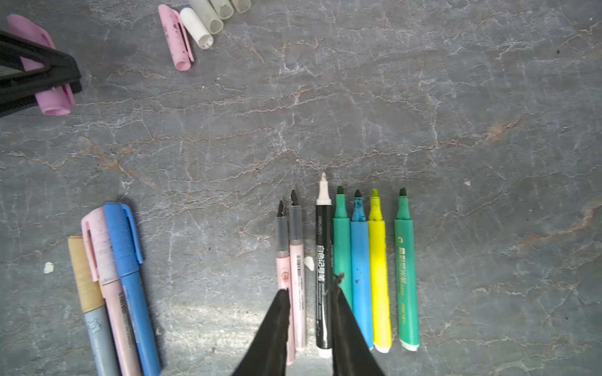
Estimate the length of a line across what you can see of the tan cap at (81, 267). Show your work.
Actual size ~ 5.7 cm
Edges: (71, 236), (94, 308)
Size in the image = sqrt((94 - 71)**2 + (308 - 236)**2) = 76 px
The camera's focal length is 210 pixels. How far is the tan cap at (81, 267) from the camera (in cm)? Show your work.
Distance = focal length * actual size / size in the image = 210 * 5.7 / 76 = 15.8 cm
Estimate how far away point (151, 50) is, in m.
0.203
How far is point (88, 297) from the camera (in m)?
0.166
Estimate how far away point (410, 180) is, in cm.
19.8
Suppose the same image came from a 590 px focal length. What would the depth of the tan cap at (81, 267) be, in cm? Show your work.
Distance = focal length * actual size / size in the image = 590 * 5.7 / 76 = 44.2 cm
